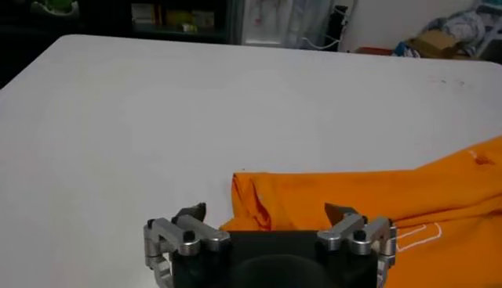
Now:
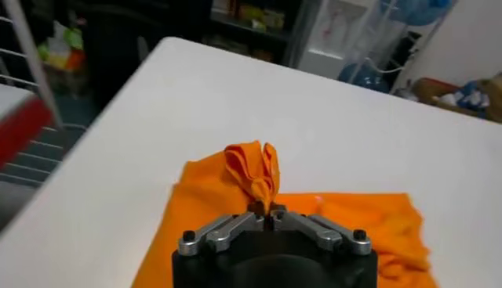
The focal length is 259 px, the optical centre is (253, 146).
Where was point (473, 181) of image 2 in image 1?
[423, 108]
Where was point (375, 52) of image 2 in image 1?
[310, 32]
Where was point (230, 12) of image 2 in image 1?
[157, 21]
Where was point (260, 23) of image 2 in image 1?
[190, 26]
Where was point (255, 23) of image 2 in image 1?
[185, 26]
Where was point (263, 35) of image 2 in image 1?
[196, 36]
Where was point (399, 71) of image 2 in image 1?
[337, 44]
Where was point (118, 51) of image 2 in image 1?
hidden
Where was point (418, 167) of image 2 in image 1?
[367, 106]
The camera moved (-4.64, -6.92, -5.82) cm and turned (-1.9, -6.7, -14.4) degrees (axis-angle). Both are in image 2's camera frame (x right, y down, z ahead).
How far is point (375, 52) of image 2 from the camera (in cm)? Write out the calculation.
Match in image 1: (310, 32)
Lens distortion: small
With the camera's turn undone = (310, 32) rotated by (1.9, 6.7, 14.4) degrees = (373, 40)
Parallax in y = 40 - 52 = -12 px
Pixels from centre = 40 - 146 = -106 px
Depth = (focal length × move down - pixels from centre × move ahead) / parallax = (259 × (-6.92) - (-106) × (-5.82)) / (-12) = (-1792.28 - 616.92) / (-12) = -2409.2 / (-12) = 200.8 cm
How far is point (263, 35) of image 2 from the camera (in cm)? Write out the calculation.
Match in image 1: (196, 36)
Lens distortion: small
With the camera's turn undone = (196, 36) rotated by (1.9, 6.7, 14.4) degrees = (256, 20)
Parallax in y = 20 - 35 = -15 px
Pixels from centre = 20 - 146 = -126 px
Depth = (focal length × move down - pixels from centre × move ahead) / parallax = (259 × (-6.92) - (-126) × (-5.82)) / (-15) = (-1792.28 - 733.32) / (-15) = -2525.6 / (-15) = 168.4 cm
